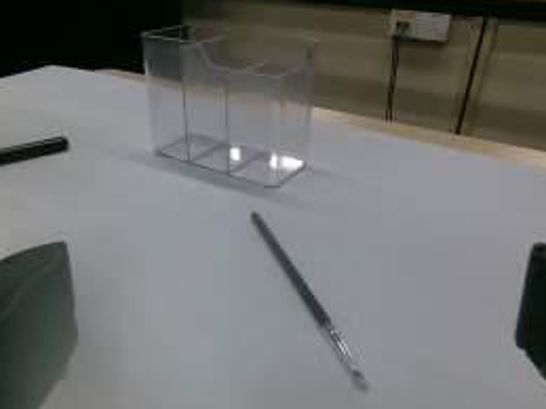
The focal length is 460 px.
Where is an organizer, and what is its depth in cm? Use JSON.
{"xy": [228, 74], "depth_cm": 32.0}
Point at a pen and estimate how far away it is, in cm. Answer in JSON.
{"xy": [319, 313], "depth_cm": 22.8}
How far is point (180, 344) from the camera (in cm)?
21.4
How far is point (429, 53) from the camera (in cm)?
137.0
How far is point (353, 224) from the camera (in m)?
0.305
